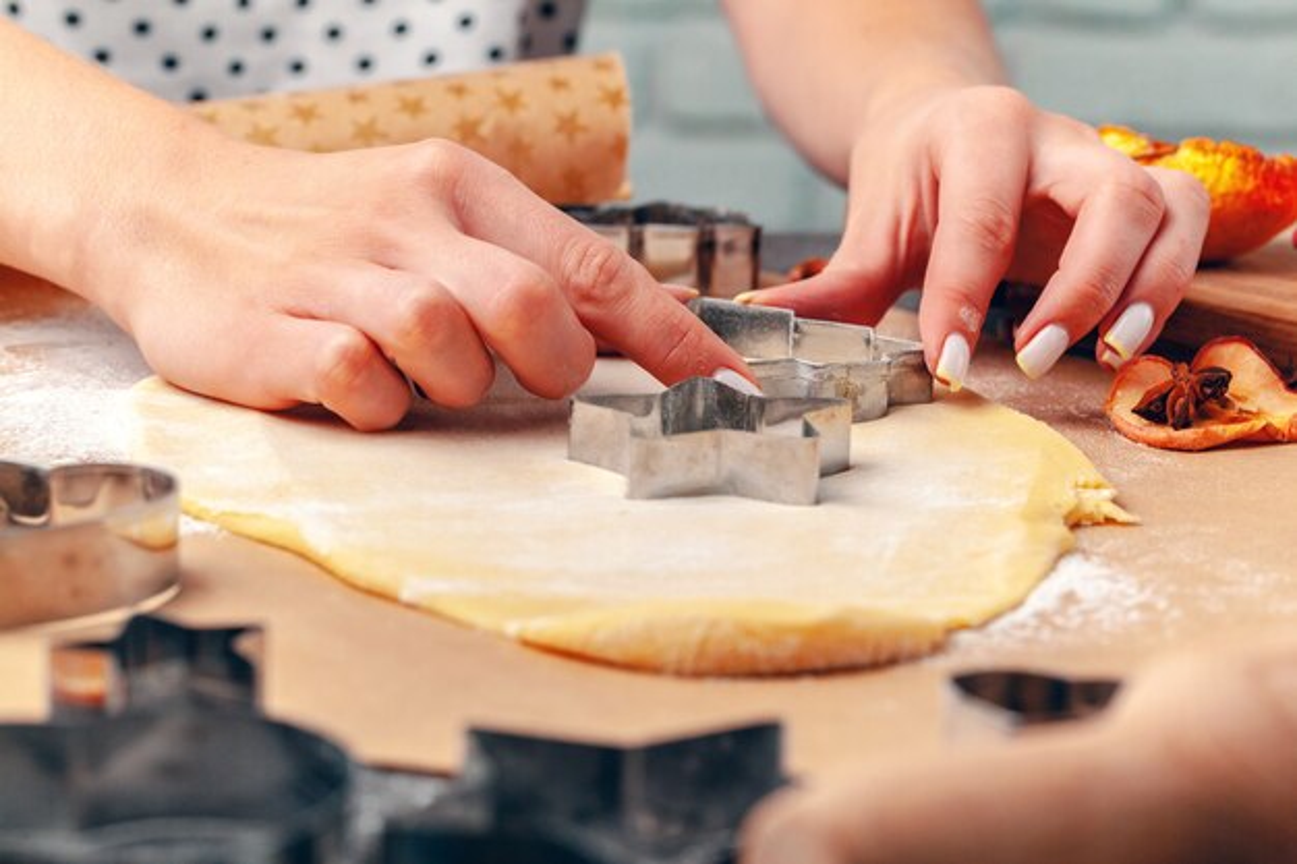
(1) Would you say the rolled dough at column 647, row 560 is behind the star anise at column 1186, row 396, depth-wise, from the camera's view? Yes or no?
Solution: no
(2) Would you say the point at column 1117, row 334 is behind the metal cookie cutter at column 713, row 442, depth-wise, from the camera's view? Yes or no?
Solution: yes
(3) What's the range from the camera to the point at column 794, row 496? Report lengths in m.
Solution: around 0.620m
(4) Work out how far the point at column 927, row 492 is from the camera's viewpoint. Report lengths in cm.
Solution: around 63.5cm
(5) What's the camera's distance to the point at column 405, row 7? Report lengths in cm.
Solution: around 104.4cm
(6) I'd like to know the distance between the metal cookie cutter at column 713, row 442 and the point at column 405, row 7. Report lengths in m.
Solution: around 0.470m
